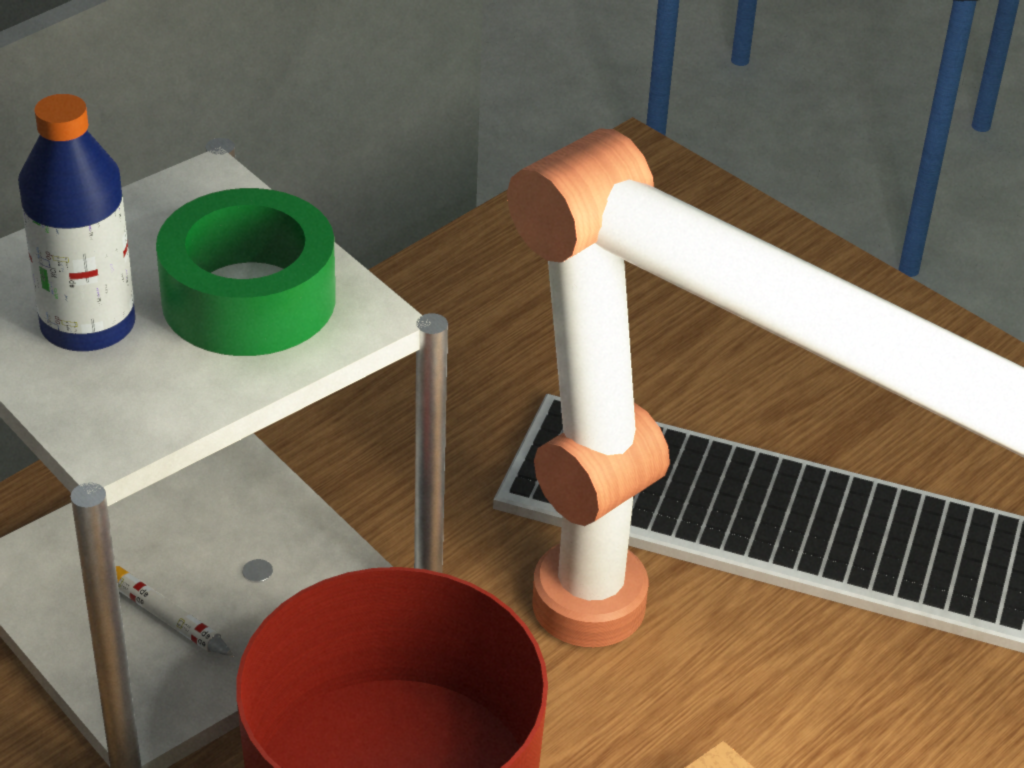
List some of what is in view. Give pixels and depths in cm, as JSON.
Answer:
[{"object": "bottle", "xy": [76, 231], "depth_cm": 126.9}]

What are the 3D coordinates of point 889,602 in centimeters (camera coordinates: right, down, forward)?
(27.9, 16.1, 156.1)

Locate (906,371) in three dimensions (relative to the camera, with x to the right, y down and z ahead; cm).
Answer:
(24.0, -0.8, 128.6)

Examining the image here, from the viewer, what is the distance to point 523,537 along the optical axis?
63.62 inches

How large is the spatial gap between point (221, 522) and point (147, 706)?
0.181 meters

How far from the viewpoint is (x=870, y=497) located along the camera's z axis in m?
1.642

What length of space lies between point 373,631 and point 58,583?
0.248 metres

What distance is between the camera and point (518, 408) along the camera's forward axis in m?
1.724

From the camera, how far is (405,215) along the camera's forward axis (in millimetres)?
2226

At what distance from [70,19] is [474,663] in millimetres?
664

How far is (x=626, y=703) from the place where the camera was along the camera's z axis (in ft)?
4.917

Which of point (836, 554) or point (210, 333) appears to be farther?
point (836, 554)

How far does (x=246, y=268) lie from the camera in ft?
4.593

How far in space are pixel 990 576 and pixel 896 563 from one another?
0.070 m

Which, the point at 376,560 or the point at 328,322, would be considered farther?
the point at 376,560

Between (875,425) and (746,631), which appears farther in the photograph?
(875,425)

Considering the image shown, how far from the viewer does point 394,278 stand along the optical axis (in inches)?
72.52

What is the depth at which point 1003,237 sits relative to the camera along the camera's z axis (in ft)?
9.648
